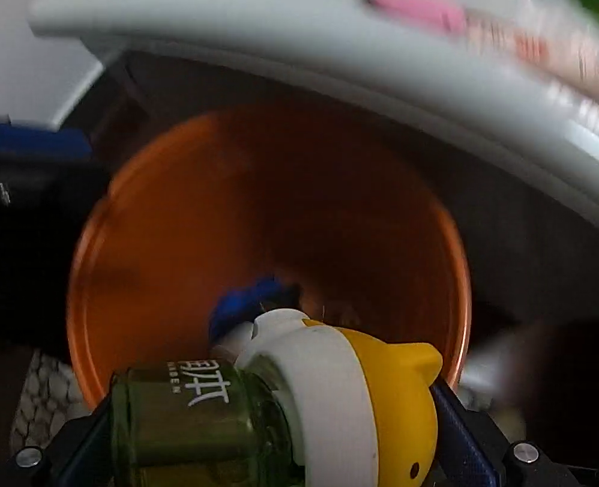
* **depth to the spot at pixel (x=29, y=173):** 9.2 centimeters.
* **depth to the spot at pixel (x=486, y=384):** 37.9 centimeters.
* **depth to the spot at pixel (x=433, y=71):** 12.2 centimeters.
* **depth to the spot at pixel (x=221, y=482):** 6.7 centimeters.
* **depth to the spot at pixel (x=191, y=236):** 30.9 centimeters.
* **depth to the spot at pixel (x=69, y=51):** 49.5 centimeters.
